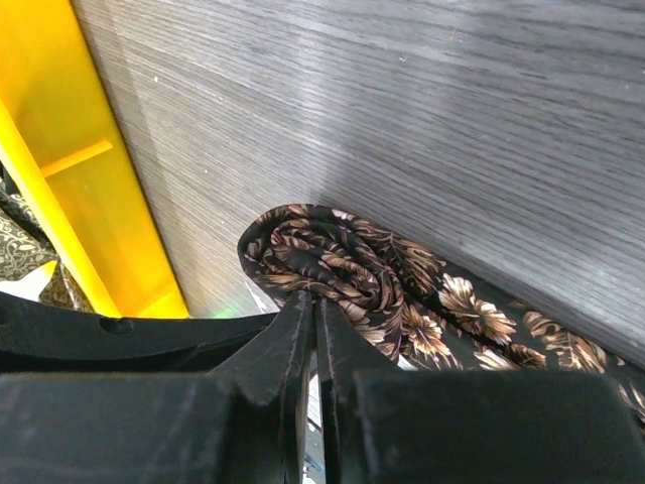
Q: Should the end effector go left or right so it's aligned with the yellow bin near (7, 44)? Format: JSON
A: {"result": "left"}
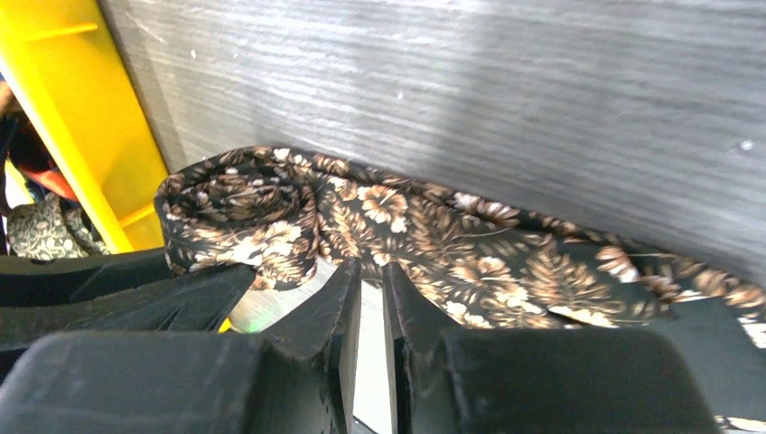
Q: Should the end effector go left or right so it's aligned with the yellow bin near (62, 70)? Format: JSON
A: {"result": "left"}
